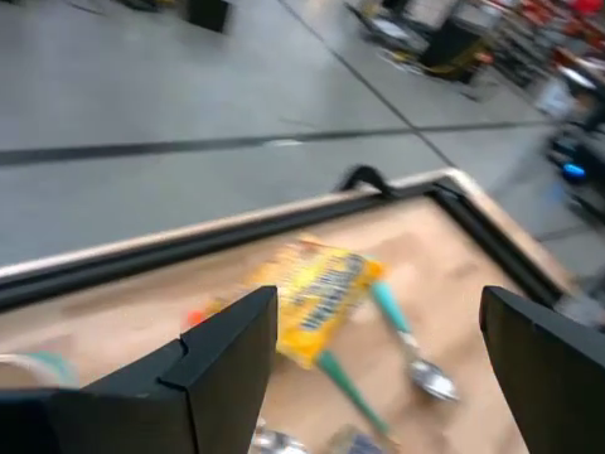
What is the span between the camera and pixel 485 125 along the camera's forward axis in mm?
3778

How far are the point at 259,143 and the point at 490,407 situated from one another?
1.839m

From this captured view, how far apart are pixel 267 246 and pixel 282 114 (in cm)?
203.3

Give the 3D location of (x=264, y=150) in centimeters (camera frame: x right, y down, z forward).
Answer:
(-18.5, -38.0, 207.5)

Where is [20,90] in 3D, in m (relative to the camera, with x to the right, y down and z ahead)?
(-1.091, -0.533, 1.710)

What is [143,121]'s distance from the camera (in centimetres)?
186.3

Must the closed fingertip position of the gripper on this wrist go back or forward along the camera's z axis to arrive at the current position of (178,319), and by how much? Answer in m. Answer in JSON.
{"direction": "forward", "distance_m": 0.259}

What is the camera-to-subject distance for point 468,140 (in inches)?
129.75

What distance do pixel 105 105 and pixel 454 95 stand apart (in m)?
3.252

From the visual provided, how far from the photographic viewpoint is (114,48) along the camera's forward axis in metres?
2.150

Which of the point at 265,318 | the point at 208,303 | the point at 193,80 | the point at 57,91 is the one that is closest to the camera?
the point at 265,318

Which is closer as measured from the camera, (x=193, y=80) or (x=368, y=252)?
(x=368, y=252)

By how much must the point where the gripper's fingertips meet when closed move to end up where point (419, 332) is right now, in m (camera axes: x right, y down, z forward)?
(0.115, 0.103, 0.358)

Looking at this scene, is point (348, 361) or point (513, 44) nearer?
point (348, 361)

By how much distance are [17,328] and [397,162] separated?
2.434m

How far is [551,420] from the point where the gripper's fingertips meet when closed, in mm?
47

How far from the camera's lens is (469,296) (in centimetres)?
54.7

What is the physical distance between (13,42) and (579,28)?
15.476ft

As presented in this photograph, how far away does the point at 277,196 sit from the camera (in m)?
1.883

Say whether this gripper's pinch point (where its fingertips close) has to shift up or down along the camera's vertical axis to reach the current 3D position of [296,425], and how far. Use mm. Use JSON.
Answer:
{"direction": "down", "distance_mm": 145}

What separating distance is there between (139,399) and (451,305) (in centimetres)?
52.6

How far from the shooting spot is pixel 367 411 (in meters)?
0.370

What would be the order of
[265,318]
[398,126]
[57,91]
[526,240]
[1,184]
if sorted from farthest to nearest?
[398,126] > [57,91] > [1,184] > [526,240] > [265,318]

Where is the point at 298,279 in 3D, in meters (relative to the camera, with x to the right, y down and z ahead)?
(-0.003, 0.047, 0.372)

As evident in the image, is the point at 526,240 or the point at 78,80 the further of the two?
the point at 78,80

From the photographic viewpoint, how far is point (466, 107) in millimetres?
3872

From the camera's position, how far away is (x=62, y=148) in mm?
1585
